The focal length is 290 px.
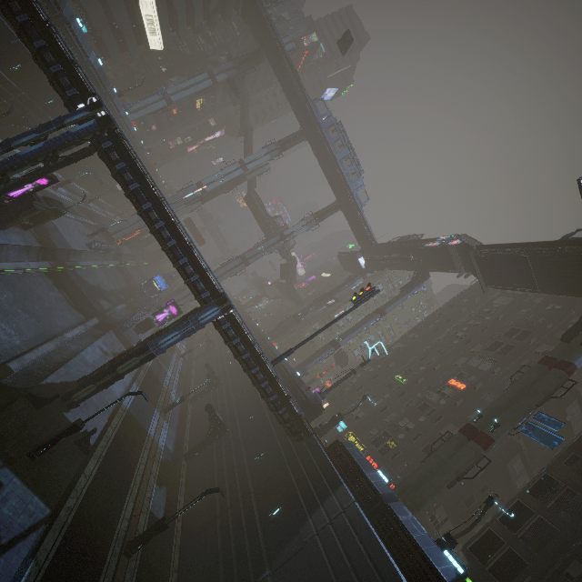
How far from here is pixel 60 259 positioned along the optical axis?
105 ft

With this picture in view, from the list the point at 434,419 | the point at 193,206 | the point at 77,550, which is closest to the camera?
the point at 77,550

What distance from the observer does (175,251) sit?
19172mm

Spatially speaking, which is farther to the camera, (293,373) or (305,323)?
(305,323)

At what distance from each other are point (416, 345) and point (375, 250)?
2145 centimetres

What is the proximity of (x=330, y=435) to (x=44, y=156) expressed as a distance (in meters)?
39.8

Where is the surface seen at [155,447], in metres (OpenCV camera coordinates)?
(-11.69, 13.58, 25.19)

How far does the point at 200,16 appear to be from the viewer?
161ft

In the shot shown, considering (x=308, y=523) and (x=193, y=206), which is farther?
(x=193, y=206)

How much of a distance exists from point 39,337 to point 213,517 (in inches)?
725

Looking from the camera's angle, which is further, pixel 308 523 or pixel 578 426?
pixel 578 426

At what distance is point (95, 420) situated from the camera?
2006cm

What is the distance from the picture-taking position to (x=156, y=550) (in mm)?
18203

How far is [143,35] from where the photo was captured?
4678cm

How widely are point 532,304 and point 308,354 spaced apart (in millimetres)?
47580

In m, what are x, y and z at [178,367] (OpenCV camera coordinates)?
(-17.37, 11.88, 45.00)

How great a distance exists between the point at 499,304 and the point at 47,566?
166 feet

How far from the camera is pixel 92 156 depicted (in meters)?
47.8

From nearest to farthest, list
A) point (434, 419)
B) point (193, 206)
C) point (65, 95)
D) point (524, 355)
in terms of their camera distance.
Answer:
point (65, 95) → point (434, 419) → point (524, 355) → point (193, 206)

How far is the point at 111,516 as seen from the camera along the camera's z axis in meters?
16.5

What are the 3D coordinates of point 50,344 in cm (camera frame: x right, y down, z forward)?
(-1745, 386, 2111)

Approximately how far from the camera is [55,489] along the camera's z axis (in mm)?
14359

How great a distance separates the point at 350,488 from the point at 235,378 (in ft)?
83.9
